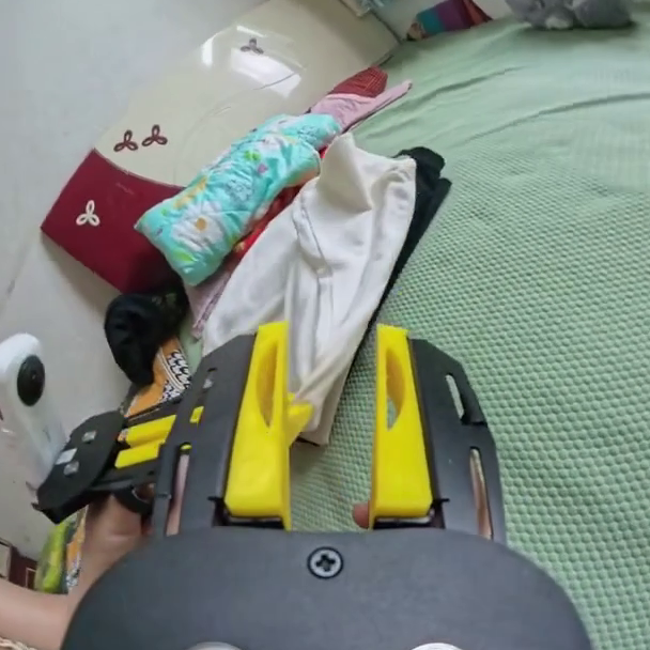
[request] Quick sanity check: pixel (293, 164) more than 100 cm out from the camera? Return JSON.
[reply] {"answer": false}
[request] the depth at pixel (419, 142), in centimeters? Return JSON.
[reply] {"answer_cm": 53.6}
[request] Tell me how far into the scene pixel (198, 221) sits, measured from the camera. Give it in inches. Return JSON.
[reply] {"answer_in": 25.3}
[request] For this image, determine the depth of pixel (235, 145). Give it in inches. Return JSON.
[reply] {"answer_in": 30.0}
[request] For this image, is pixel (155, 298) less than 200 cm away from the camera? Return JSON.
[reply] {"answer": true}
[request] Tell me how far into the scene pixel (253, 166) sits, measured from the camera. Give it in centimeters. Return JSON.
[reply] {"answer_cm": 66.6}
